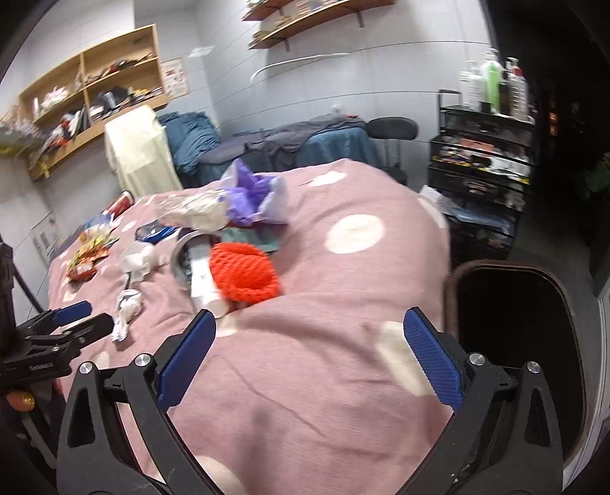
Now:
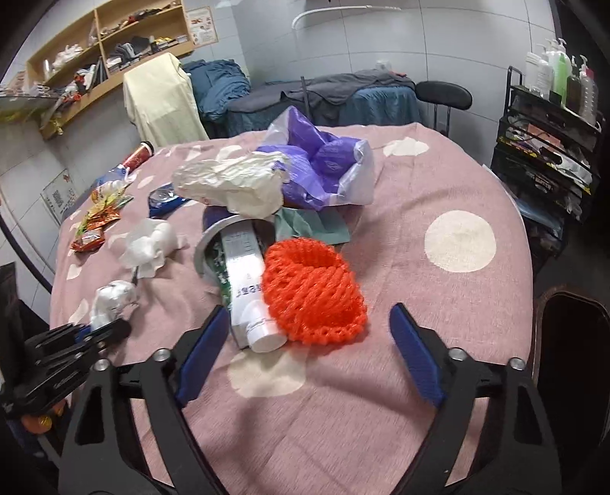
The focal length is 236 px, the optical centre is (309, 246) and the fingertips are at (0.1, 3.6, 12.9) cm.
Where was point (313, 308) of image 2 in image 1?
[240, 278]
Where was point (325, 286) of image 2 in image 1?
[248, 265]
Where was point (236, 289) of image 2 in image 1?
[196, 276]
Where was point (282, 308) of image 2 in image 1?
[222, 281]
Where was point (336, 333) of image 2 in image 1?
[254, 293]
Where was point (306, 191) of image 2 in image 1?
[242, 214]
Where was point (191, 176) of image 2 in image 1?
[168, 209]
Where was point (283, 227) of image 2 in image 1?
[227, 238]
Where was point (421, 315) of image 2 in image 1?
[318, 283]
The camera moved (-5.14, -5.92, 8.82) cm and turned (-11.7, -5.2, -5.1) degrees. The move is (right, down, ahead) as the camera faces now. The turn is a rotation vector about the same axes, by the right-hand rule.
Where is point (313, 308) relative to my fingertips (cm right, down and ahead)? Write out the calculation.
Match in image 1: (240, 278)
Lens distortion: small
Corrected for the turn = (240, 278) rotated by (11.7, 5.2, 5.1) degrees = (263, 224)
Disparity in y = 224 − 308 = -84 px
Pixels from centre = 224 − 246 = -22 px
Depth = (focal length × move down − pixels from centre × move ahead) ÷ disparity = (236 × (-5.92) − (-22) × 8.82) ÷ (-84) = (-1397.12 − (-194.04)) ÷ (-84) = -1203.08 ÷ (-84) = 14.3 cm
Right of the camera = (x − centre x) × depth ÷ focal length = (313 − 309) × 14.3 ÷ 236 = 0.2 cm
Down from the camera = (y − centre y) × depth ÷ focal length = (308 − 246) × 14.3 ÷ 236 = 3.8 cm
From the fingertips = (right, down, depth) − fingertips = (0.2, 3.8, 14.3) − (0.1, 3.6, 12.9) = (0.1, 0.2, 1.4) cm
Is that point where the fingertips would close? maybe
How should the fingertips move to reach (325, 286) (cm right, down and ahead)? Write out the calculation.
Match in image 1: (248, 265)
Lens distortion: small
Corrected for the turn = (248, 265) rotated by (11.7, 5.2, 5.1) degrees = (271, 212)
Disparity in y = 212 − 286 = -74 px
Pixels from centre = 212 − 246 = -34 px
Depth = (focal length × move down − pixels from centre × move ahead) ÷ disparity = (236 × (-5.92) − (-34) × 8.82) ÷ (-74) = (-1397.12 − (-299.88)) ÷ (-74) = -1097.24 ÷ (-74) = 14.8 cm
Right of the camera = (x − centre x) × depth ÷ focal length = (325 − 309) × 14.8 ÷ 236 = 1.0 cm
Down from the camera = (y − centre y) × depth ÷ focal length = (286 − 246) × 14.8 ÷ 236 = 2.5 cm
From the fingertips = (right, down, depth) − fingertips = (1.0, 2.5, 14.8) − (0.1, 3.6, 12.9) = (0.9, -1.1, 1.9) cm
Is that point where the fingertips would close? no
